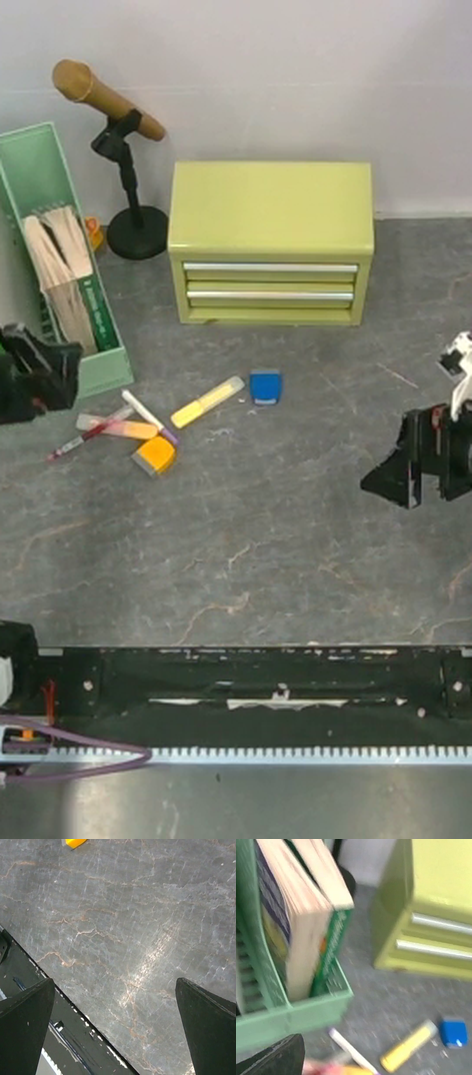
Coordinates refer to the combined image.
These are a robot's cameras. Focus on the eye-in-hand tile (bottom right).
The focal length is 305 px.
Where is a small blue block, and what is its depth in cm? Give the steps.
Pixel: (453, 1032)
Edges: (451, 1018), (454, 1048)
Apparent size = sqrt((454 - 451)^2 + (1048 - 1018)^2) = 30 px
Real size ≈ 5.1 cm
Depth = focal length * real size / apparent size = 305 * 5.1 / 30 = 51.9 cm
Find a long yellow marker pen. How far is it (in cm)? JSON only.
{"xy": [408, 1044], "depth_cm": 47.4}
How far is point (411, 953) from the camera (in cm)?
51.7
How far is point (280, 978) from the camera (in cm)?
39.7
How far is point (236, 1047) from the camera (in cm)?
38.0
